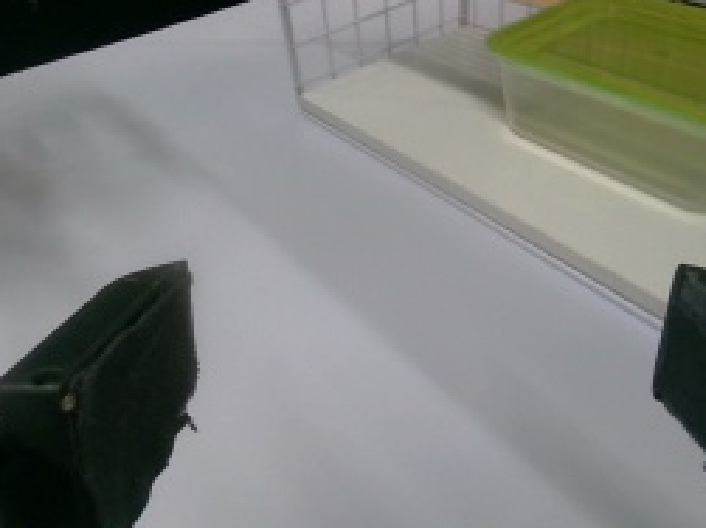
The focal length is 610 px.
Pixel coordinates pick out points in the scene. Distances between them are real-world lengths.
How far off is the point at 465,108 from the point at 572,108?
0.09 metres

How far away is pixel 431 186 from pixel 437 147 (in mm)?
26

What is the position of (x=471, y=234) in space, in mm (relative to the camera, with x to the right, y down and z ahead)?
(59, -14, 302)

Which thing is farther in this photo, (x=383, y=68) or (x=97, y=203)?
(x=383, y=68)

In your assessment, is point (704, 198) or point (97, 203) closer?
point (704, 198)

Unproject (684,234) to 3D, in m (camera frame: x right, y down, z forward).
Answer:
(0.146, -0.013, 0.265)

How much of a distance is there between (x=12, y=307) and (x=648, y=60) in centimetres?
34.9

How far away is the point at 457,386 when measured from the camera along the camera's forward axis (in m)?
0.23

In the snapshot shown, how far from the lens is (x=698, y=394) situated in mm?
84

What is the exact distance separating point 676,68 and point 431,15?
234 mm

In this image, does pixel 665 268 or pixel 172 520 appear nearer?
pixel 172 520

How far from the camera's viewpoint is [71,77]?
0.50 meters

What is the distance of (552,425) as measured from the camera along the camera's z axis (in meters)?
0.22

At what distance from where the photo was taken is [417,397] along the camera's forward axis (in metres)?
0.23

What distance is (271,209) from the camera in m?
0.33

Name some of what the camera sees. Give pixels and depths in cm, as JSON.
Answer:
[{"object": "container", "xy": [670, 96], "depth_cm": 25.6}]

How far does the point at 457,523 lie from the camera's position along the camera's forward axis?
193mm

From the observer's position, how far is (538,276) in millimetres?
274
